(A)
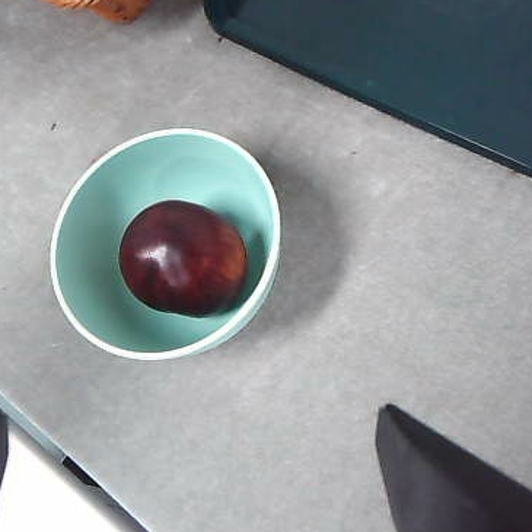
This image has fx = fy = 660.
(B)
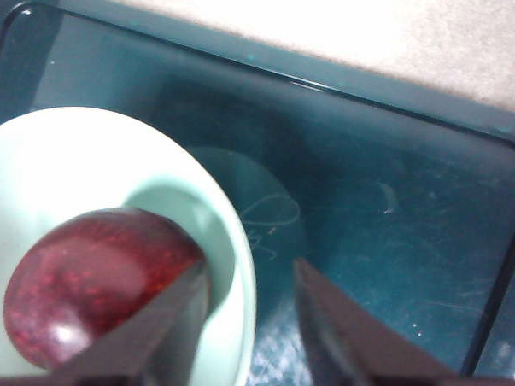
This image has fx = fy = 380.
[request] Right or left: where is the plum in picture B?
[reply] left
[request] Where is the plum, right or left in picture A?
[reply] left
